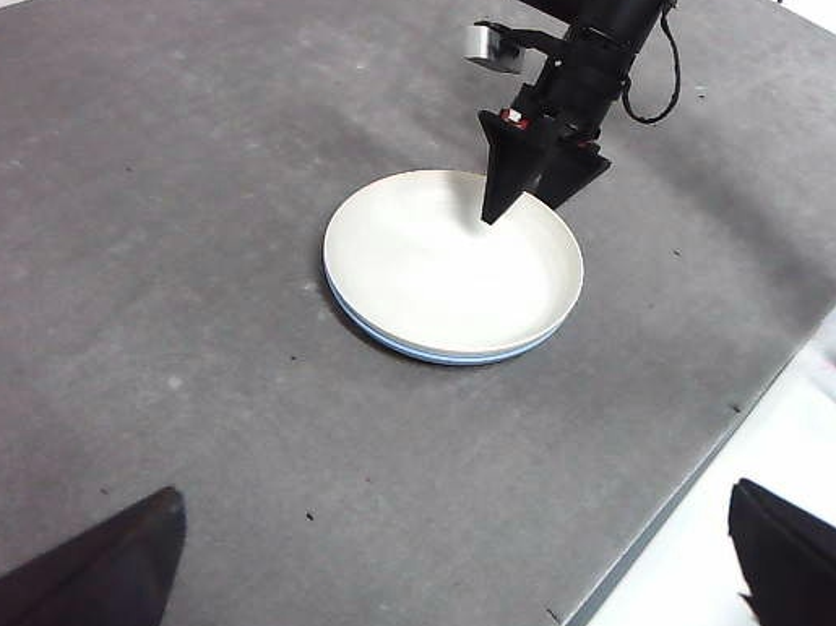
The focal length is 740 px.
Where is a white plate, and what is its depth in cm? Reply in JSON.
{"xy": [453, 286], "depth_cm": 58.2}
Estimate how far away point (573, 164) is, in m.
0.620
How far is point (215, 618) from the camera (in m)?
0.414
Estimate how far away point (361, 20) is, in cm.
81.6
